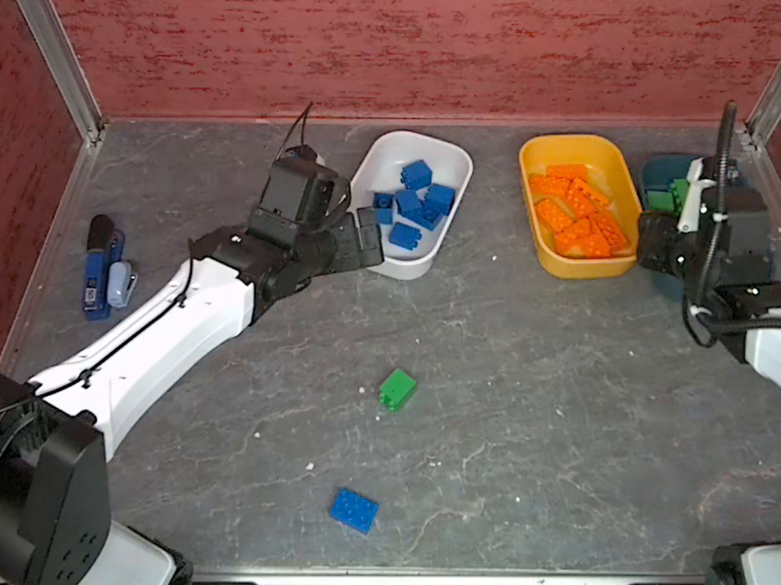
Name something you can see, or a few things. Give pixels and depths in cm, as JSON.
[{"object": "green lego large", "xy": [396, 386], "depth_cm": 89.8}, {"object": "blue lego", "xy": [438, 200], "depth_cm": 109.6}, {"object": "orange lego", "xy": [548, 208], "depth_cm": 109.9}, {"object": "blue lego", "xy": [353, 508], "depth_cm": 81.1}, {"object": "large blue stapler", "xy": [107, 244], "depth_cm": 104.8}]
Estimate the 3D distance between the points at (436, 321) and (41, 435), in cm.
60.0
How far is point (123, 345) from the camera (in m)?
0.500
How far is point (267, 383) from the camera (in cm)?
93.3
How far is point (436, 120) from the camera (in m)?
1.274
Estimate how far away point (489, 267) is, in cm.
105.0
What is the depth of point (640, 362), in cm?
96.3
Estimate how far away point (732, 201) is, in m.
0.684
